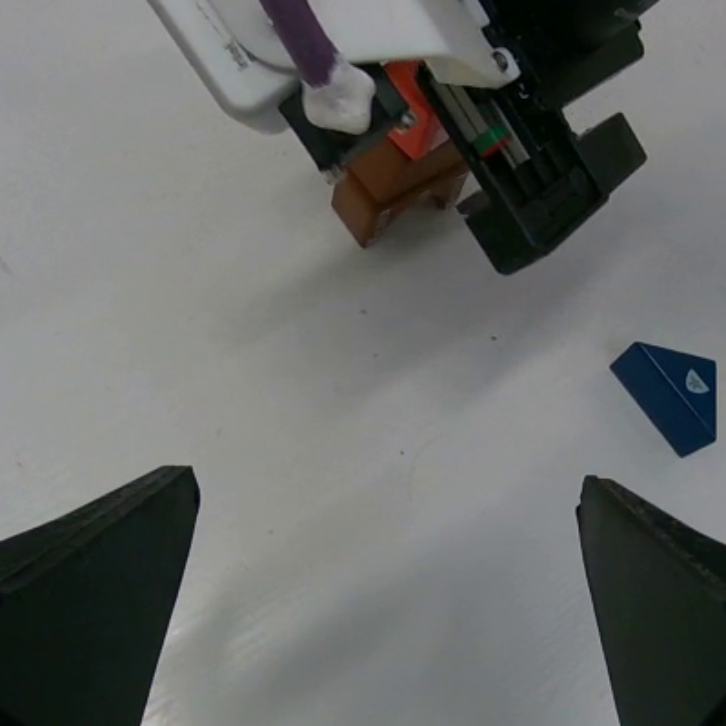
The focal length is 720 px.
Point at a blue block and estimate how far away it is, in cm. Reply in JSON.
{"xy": [672, 384], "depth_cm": 32.4}
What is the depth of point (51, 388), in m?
0.30
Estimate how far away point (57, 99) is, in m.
0.34
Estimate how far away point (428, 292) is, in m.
0.35
